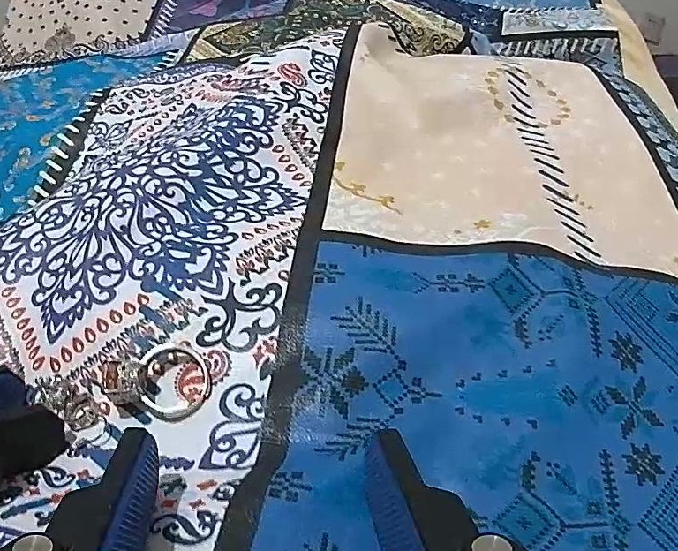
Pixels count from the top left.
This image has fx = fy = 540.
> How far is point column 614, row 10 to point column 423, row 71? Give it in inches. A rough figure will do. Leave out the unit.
18
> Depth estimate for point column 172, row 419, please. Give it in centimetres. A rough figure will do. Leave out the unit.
14
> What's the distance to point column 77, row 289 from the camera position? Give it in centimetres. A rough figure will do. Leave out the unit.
17
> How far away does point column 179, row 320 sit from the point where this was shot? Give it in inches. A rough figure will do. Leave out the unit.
6
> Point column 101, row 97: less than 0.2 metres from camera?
no
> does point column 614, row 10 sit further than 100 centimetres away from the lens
no
